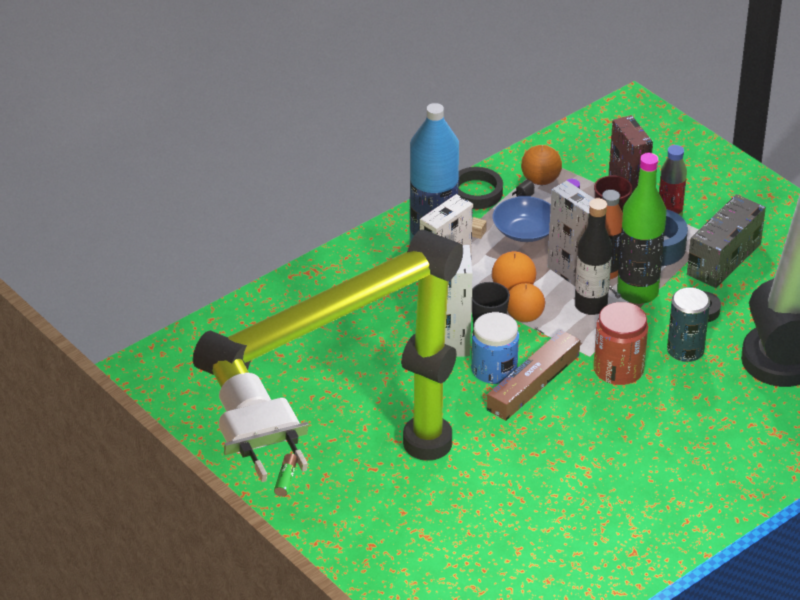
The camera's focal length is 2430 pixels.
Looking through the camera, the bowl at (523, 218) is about 4.55 metres away.
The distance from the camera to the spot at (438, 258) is 3.81 metres.
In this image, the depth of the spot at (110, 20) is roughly 6.63 metres.
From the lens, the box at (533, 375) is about 4.17 metres away.
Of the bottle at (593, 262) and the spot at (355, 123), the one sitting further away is the spot at (355, 123).
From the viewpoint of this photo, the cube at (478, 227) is 4.49 metres away.
